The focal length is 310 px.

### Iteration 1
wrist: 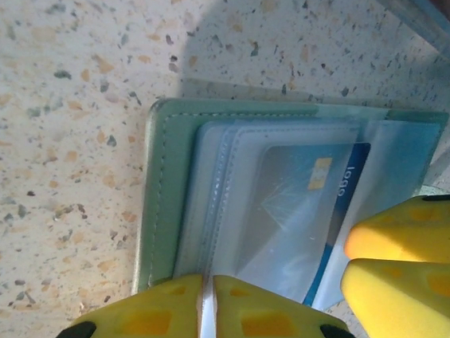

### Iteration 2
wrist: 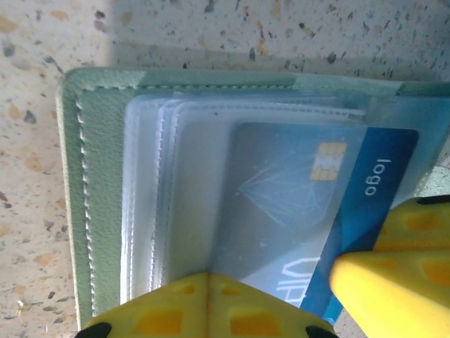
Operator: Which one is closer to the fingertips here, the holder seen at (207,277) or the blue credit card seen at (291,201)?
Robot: The holder.
